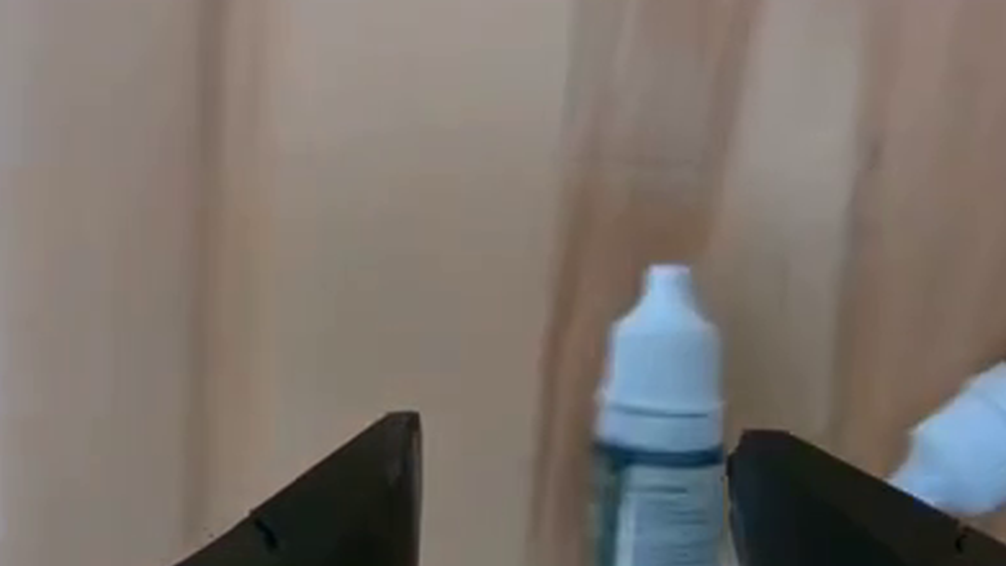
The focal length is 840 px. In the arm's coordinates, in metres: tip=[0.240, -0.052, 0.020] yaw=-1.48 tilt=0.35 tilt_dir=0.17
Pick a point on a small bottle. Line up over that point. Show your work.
Small bottle: pixel (662, 451)
Going straight down, the gripper lands at: (581, 442)
Error right in the image ≈ 0.011 m
Error up in the image ≈ 0.000 m
Image right, in the arm's axes = (cos(yaw), sin(yaw)) = (cos(-1.48), sin(-1.48)) = (0.091, -0.996)
Image up, in the arm's axes = (-sin(yaw), cos(yaw)) = (0.996, 0.091)
Move = error right × image right + error up × image up = 0.011 × (0.091, -0.996) + 0.000 × (0.996, 0.091) = (0.001, -0.011) m
New position = tip + move = (0.240, -0.052) + (0.001, -0.011) = (0.241, -0.063) m
Length of the move = √(0.001² + (-0.011)²) = 0.011 m
Lined up already (within 0.02 m)? 0.011 < 0.02, so yes
